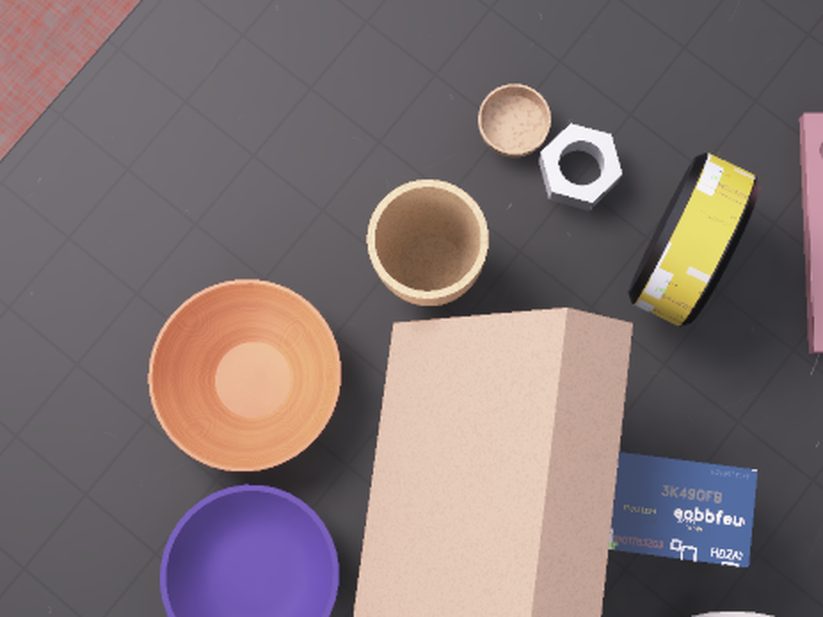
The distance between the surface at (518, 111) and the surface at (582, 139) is 4.2 centimeters.
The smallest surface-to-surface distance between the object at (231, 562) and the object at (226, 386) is 1.0 centimeters.
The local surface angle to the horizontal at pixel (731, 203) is 20 degrees.
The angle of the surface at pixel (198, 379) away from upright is 48 degrees.
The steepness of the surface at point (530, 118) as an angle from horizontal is 1 degree.
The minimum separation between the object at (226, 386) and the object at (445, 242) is 3.6 centimeters.
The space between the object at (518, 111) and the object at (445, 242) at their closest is 4.5 centimeters.
